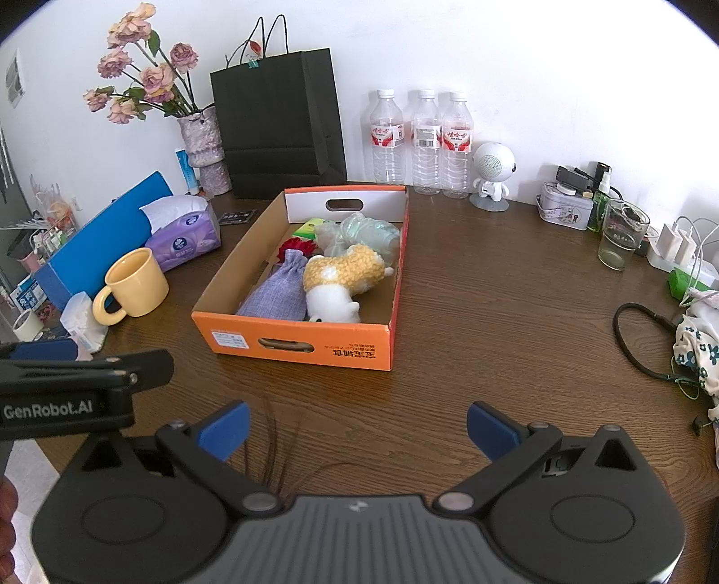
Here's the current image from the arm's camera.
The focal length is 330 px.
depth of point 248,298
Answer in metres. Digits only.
0.418

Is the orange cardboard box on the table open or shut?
The orange cardboard box is open at the top.

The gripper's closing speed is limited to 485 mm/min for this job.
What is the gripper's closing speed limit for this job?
The gripper's closing speed limit is 485 mm/min.

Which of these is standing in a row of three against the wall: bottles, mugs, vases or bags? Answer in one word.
Bottles

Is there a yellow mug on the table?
Yes, there is.

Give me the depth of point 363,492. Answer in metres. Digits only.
0.269

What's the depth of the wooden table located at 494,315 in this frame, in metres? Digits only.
0.401

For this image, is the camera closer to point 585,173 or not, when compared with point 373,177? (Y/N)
Y.

